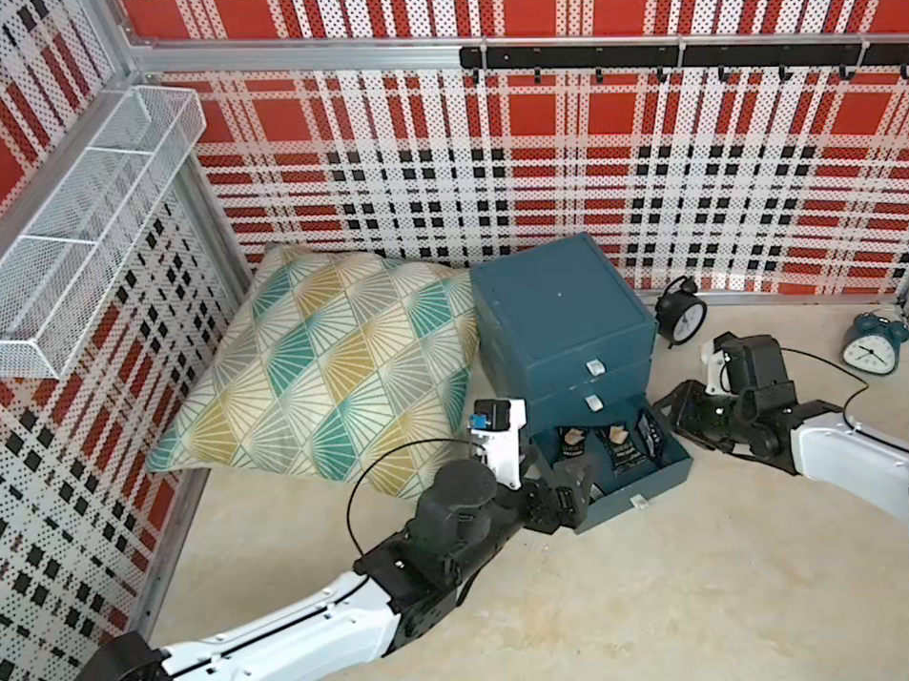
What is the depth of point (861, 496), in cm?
62.0
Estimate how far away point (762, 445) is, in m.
0.726
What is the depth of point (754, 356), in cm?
76.0
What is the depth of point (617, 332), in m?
0.890
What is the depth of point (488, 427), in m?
0.700
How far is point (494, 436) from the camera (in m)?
0.701
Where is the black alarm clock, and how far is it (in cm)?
(681, 313), 112.4 cm
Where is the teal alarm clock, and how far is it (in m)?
(873, 342), 1.098 m
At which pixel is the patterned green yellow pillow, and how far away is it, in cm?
(348, 368), 94.3 cm
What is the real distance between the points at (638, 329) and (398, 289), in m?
0.367
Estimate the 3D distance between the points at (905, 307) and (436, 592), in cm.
102.4
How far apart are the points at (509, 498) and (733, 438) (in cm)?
28.5
